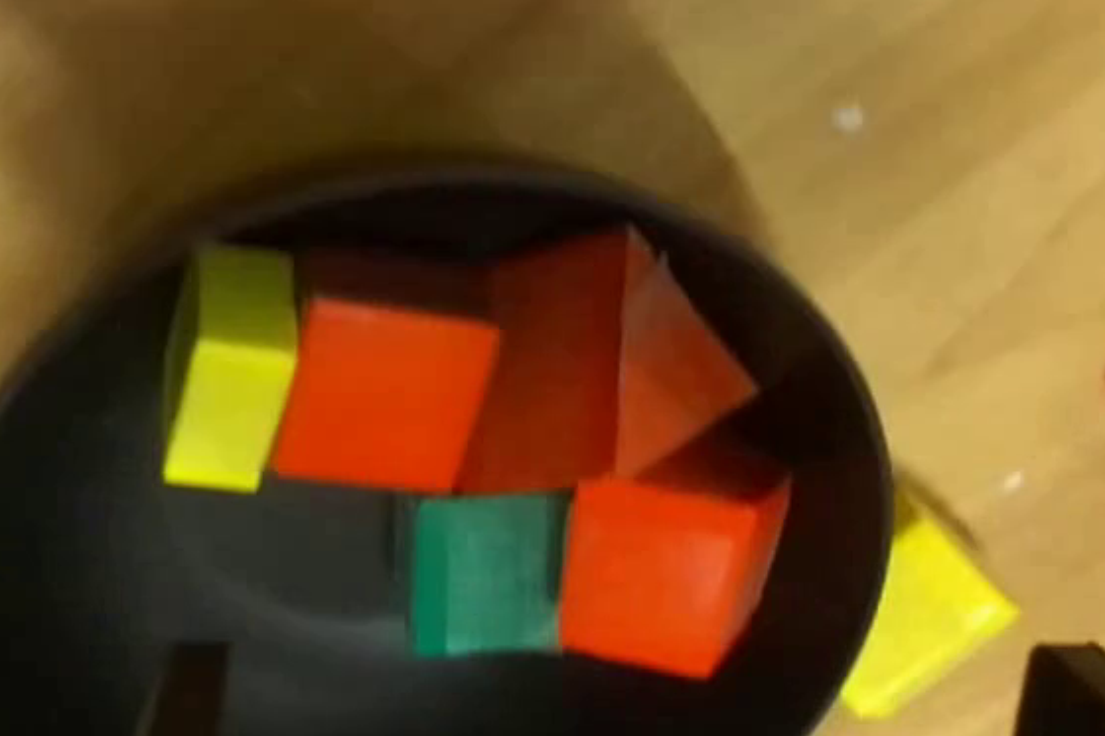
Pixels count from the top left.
**Question:** i need the depth for the red block
In cm, please. A rough figure will do. Tell me briefly.
**Answer:** About 27 cm from the camera.

**Question:** Grasp planning: width of the red block (cm)? A rough figure will do. Tell me briefly.
**Answer:** The red block: about 4 cm.

**Question:** What depth does the camera see the round black bowl at (cm)? A rough figure will do. Answer in a sentence.
**Answer:** It's roughly 29 cm from the lens.

